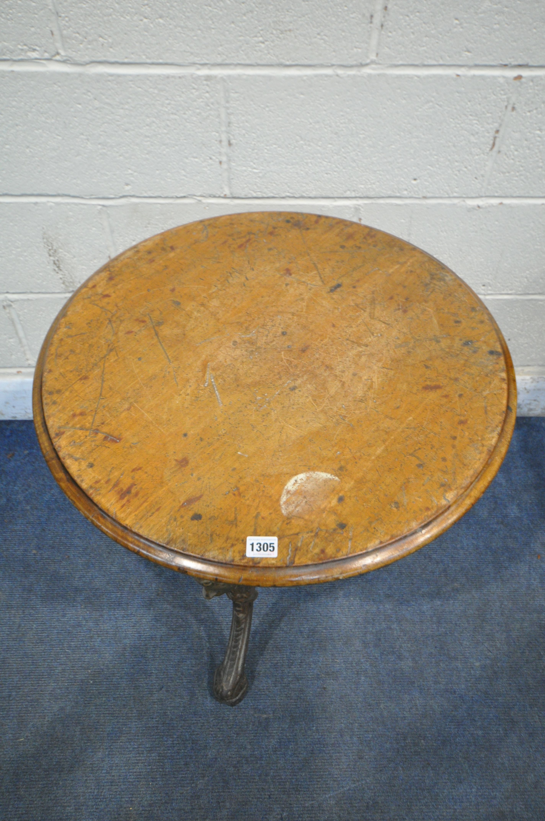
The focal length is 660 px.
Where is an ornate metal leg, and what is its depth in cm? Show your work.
Position in the image: (236, 643)
Opposite edges: (232, 706), (234, 585)
Size in the image = √((234 - 232)² + (706 - 585)²) = 121 px
True size ≈ 20.0 cm
Depth = focal length · true size / size in the image = 660 · 20.0 / 121 = 109.1 cm
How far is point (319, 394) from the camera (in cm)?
85.7
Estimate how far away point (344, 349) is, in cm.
90.4
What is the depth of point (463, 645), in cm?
120.0
